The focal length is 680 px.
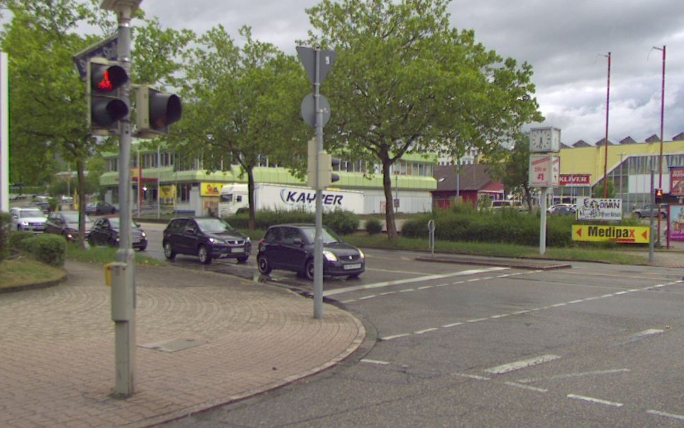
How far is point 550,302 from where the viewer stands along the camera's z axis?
45.1 ft

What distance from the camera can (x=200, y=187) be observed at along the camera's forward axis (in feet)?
211

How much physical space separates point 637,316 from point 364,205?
221 ft

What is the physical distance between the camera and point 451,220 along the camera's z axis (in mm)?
36263

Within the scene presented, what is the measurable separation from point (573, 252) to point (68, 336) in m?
24.1

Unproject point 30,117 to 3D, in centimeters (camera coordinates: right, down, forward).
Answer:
(-1118, -331, 2388)

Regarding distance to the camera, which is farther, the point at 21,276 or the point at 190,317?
the point at 21,276

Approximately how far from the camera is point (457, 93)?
26.5 meters

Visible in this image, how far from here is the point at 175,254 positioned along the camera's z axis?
88.7ft

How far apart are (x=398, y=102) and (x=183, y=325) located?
2064 cm

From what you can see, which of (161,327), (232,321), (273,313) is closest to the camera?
(161,327)

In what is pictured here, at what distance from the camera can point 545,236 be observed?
1165 inches

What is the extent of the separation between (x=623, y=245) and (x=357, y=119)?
13.4m

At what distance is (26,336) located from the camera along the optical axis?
814cm

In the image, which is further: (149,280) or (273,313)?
(149,280)

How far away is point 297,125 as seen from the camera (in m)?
33.6

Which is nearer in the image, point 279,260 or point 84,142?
point 279,260

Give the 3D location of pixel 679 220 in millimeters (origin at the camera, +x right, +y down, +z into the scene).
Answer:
(15277, 285, 31304)

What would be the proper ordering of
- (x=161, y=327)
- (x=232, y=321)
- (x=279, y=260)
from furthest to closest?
(x=279, y=260) → (x=232, y=321) → (x=161, y=327)

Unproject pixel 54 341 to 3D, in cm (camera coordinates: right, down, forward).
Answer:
(-341, 146, 790)

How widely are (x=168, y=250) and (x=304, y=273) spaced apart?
25.8 feet

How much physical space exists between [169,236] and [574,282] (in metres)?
14.9

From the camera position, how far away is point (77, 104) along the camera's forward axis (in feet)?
70.9
